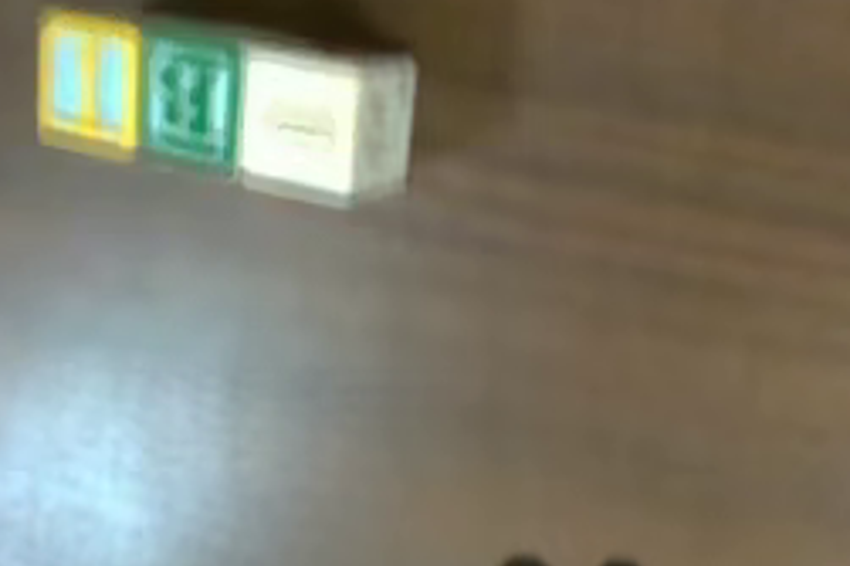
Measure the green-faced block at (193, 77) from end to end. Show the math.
Real size ≈ 3.4 cm
Edge pixels: (193, 25), (193, 164)
Size in pixels = 164 - 25 = 139 px
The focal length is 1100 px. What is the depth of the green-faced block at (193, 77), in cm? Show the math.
Distance from the camera = focal length · real size / size in pixels = 1100 · 3.4 / 139 = 26.9 cm
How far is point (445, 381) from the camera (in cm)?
29.3
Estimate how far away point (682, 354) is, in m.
0.27
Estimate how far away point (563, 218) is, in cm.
27.4
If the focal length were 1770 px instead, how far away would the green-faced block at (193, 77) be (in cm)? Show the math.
Distance from the camera = focal length · real size / size in pixels = 1770 · 3.4 / 139 = 43.3 cm
